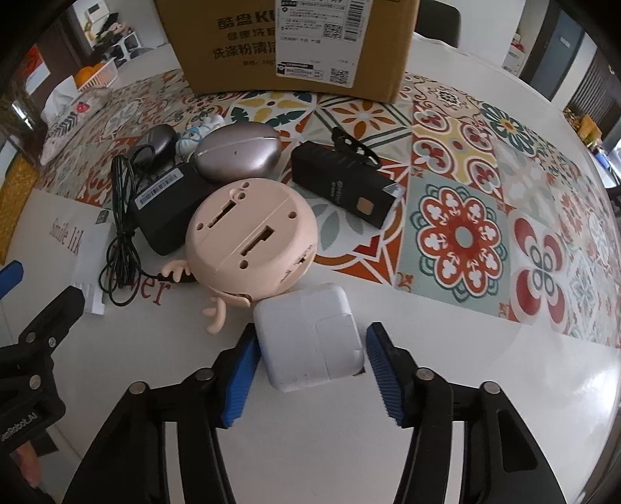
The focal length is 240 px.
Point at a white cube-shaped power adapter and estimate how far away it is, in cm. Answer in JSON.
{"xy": [309, 340], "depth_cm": 9.9}
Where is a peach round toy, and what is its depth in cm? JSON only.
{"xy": [251, 237], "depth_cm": 11.0}
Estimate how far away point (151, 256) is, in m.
0.148
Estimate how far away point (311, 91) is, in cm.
19.3
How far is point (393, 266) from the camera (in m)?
0.140
